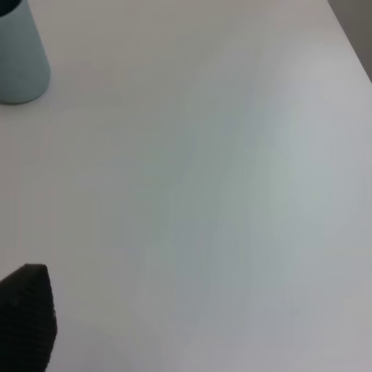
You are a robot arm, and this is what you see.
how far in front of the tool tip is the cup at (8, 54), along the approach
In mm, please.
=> The forward distance from the fingertips along the approach axis to the cup at (8, 54) is 334 mm.
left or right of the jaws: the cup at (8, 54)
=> Aligning the TCP with the cup at (8, 54) requires a shift to the left.
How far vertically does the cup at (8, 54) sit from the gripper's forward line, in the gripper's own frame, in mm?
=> The up/down move of the end effector in its own frame that lines it up with the cup at (8, 54) is 19 mm up.
